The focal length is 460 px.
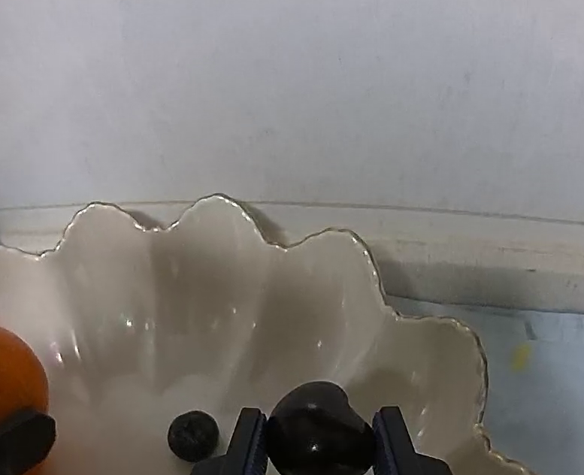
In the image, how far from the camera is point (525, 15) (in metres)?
0.14

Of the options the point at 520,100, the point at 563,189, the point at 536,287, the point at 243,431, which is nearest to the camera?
the point at 243,431

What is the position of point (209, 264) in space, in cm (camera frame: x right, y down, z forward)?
(-3.7, 1.2, 20.8)

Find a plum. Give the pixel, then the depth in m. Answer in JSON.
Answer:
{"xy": [319, 434], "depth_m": 0.105}

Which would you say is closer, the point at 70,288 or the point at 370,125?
the point at 370,125

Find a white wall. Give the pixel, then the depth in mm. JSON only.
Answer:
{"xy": [350, 41], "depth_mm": 163}

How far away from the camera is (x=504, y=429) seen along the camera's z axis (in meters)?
0.18

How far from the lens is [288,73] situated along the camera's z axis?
0.578 ft

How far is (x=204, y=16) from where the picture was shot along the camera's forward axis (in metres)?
0.16

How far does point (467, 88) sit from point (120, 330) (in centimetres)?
18.9

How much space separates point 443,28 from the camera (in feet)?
0.50

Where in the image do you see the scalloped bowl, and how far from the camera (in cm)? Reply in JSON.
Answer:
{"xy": [163, 298], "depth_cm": 21.2}

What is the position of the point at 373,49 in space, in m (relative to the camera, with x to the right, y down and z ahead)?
(0.030, -0.072, 0.164)

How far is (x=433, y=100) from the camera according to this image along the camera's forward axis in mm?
175

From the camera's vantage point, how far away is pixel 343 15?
0.16m

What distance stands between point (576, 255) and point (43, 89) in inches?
10.76

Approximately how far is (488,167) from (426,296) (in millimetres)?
74

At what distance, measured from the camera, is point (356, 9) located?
0.15 metres

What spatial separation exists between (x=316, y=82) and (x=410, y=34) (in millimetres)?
41

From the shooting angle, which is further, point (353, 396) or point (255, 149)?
point (255, 149)
